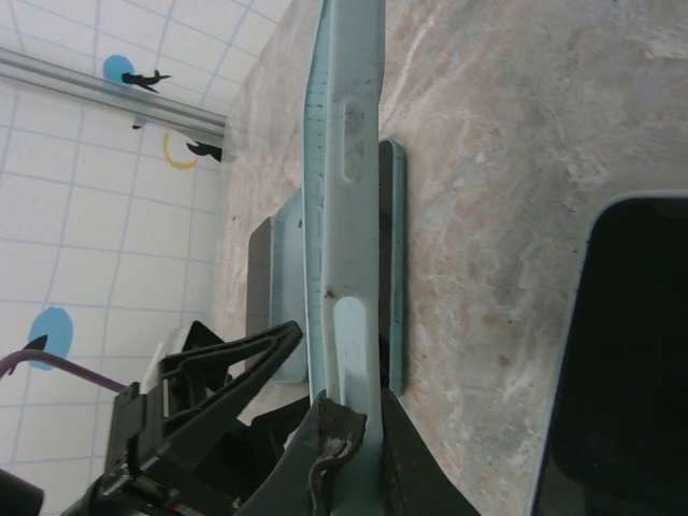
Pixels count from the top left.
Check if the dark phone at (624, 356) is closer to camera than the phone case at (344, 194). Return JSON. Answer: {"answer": false}
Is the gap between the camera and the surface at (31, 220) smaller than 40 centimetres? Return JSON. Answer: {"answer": false}
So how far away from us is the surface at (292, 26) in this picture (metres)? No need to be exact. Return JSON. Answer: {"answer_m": 0.45}
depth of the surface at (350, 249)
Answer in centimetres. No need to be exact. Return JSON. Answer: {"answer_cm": 8}
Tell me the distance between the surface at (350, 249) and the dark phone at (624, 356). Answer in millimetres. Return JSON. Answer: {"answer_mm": 89}
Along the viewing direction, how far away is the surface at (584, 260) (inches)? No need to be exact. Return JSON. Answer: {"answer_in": 5}
